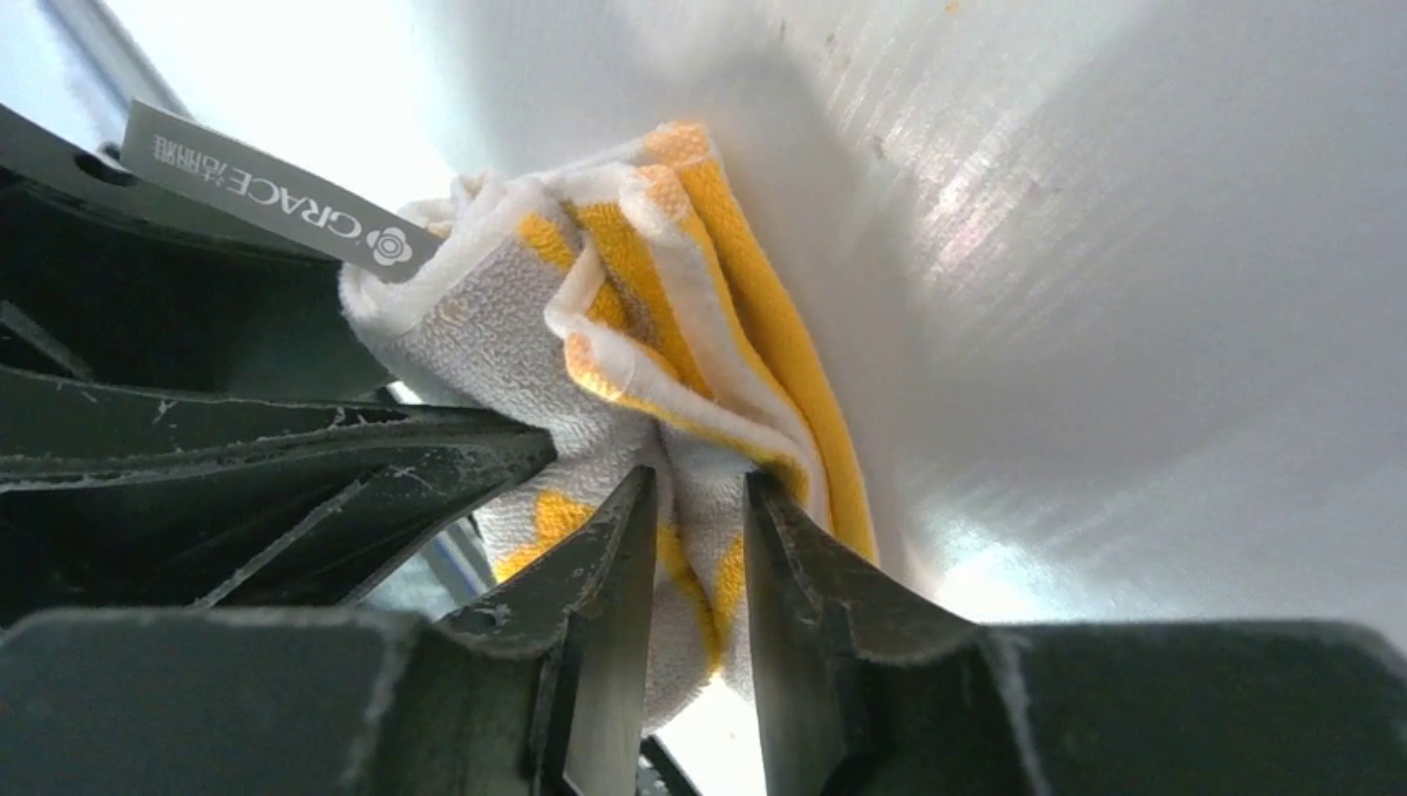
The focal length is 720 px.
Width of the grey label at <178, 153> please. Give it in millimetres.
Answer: Roughly 13 millimetres.
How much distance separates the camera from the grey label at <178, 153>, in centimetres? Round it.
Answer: Somewhere near 13 centimetres.
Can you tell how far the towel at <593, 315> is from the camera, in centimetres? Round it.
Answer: Around 13 centimetres.
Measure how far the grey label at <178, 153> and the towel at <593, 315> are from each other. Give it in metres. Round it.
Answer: My estimate is 0.08 metres.
